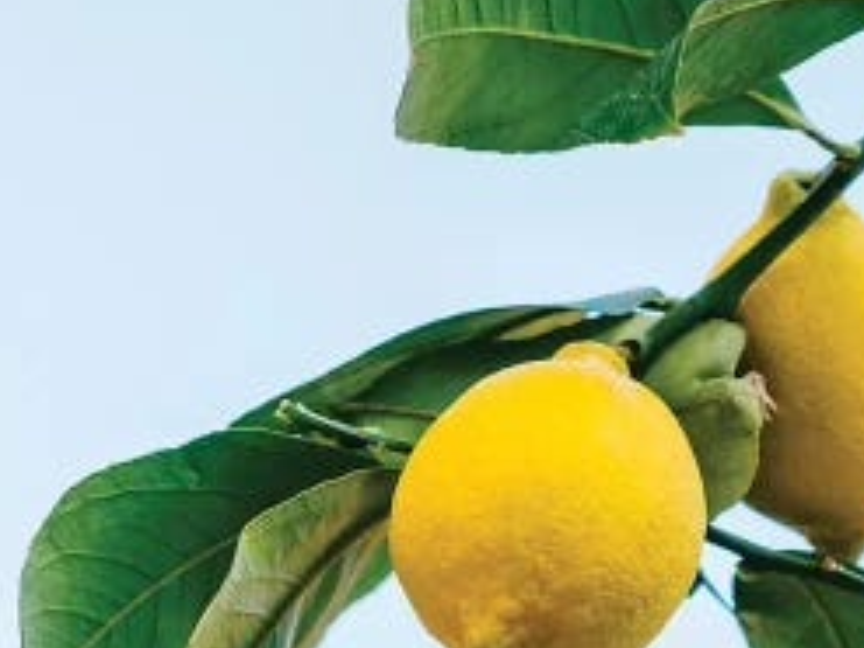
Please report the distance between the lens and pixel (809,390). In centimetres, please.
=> 73.8
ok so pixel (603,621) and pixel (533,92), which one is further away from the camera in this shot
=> pixel (533,92)
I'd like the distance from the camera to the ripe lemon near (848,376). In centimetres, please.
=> 73.7
